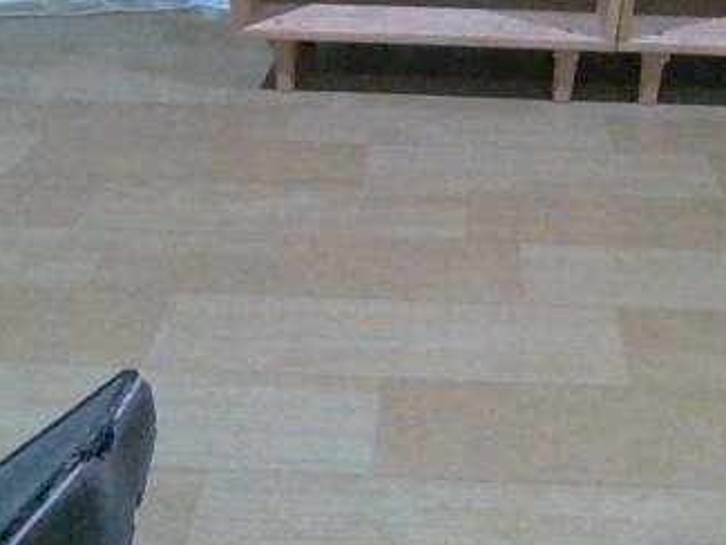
real distance the surface at [168, 362] to the surface at [476, 429] - 31.4 cm
the surface at [476, 429] distance from lens - 82.1 cm
the surface at [228, 376] ↔ the surface at [360, 427] distance - 15.0 cm
lens-to-surface at [168, 362] distance - 90.8 cm
